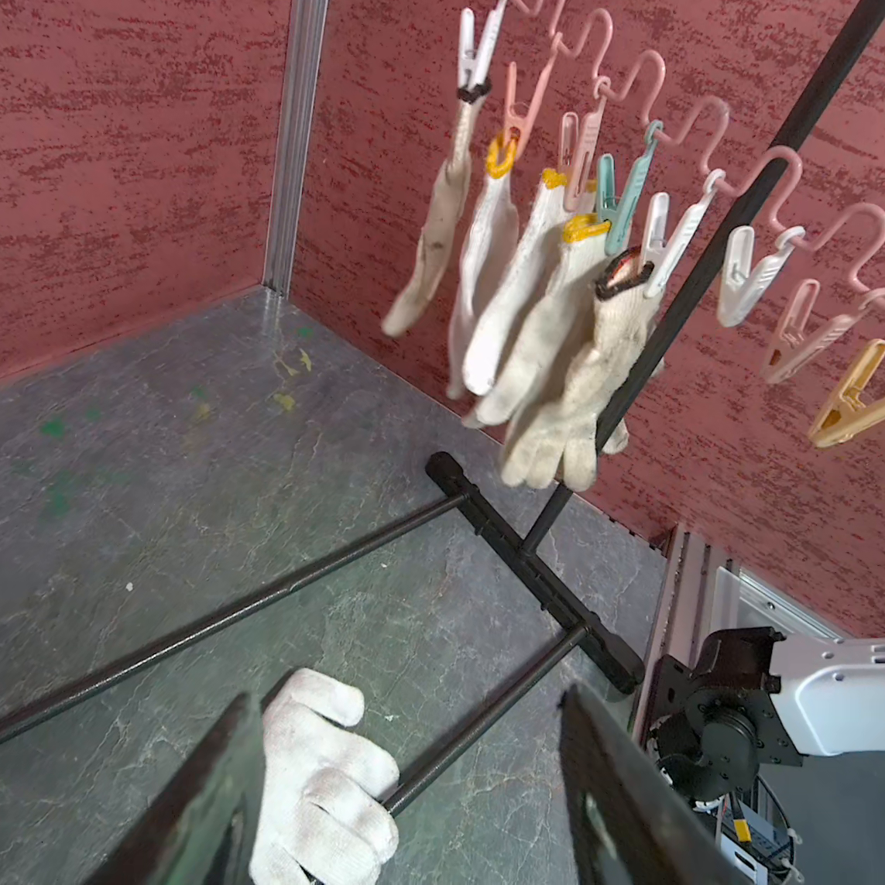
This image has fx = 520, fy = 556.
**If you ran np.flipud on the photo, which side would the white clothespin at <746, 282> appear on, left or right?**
Right

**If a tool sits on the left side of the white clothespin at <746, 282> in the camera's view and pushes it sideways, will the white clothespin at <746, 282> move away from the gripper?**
Yes

